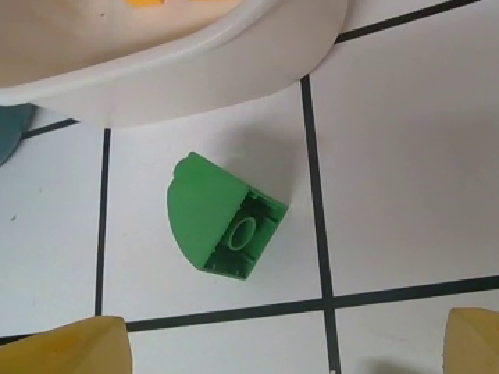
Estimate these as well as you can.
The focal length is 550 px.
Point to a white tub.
[287, 38]
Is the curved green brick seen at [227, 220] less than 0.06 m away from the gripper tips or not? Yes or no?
no
